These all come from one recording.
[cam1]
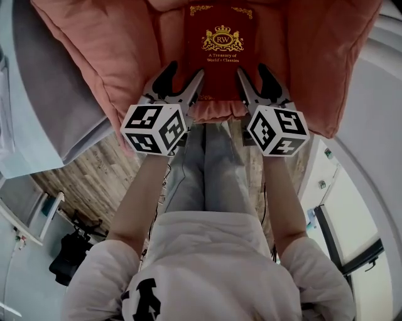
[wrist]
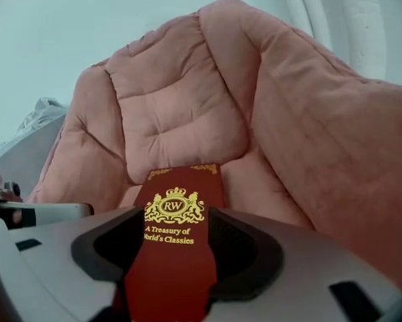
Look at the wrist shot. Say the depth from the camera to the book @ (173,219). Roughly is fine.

184 mm

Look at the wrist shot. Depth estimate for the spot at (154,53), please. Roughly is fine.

274 mm

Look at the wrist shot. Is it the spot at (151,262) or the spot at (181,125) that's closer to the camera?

The spot at (151,262)

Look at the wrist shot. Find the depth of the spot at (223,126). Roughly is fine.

287 mm

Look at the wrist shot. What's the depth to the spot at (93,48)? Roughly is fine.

295 mm

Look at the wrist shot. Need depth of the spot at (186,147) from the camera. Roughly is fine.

316 mm

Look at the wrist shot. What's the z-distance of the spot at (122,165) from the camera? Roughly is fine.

314 mm

